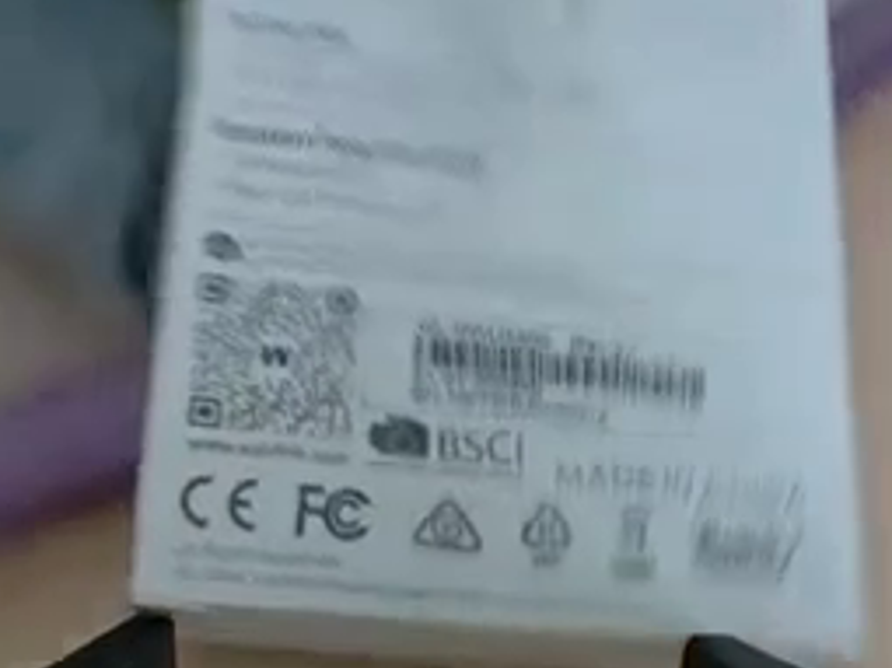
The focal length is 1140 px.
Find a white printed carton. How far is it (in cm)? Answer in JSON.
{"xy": [508, 271], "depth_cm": 11.8}
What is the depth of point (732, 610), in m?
0.112
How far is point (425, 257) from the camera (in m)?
0.118
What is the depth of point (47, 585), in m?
0.137
